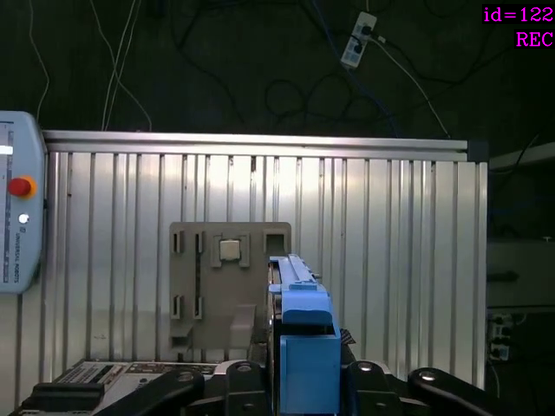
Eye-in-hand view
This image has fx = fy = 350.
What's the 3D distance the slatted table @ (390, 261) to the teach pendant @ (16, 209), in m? 0.63
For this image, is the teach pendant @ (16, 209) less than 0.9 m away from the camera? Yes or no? yes
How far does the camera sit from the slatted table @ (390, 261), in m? 0.60
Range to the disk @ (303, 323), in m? 0.12
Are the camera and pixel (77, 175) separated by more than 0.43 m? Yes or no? yes
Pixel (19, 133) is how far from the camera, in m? 0.55
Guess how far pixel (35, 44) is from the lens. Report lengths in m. 1.44
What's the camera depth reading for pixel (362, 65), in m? 1.44
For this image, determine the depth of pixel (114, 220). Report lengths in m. 0.59
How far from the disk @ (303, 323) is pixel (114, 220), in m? 0.55
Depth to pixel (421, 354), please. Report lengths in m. 0.60
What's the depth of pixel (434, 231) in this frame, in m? 0.60
